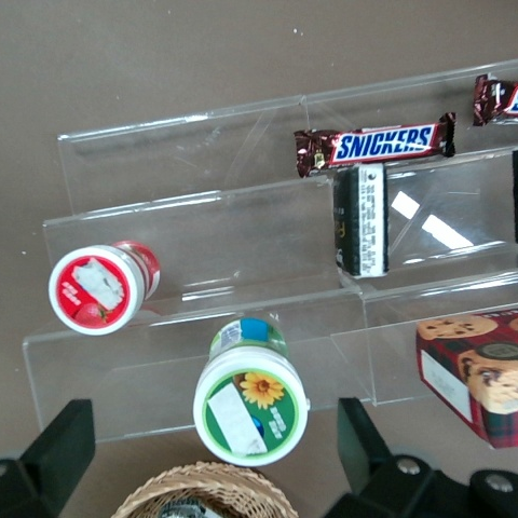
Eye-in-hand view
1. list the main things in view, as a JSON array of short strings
["clear tiered rack", "Snickers bar", "black pack with barcode", "tub with red lid label", "tub with green lid label", "box with cookie pictures", "woven basket", "black gripper fingers"]
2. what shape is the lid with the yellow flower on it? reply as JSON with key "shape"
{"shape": "round"}
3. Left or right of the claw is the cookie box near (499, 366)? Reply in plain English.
Right, I think.
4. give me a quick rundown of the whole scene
Looking down at a clear plastic tiered rack on a plain brownish surface, holding snack bars, small tubs with white lids and a box with cookies pictured on it. A woven basket sits at the bottom edge, with dark gripper fingers on either side of it.
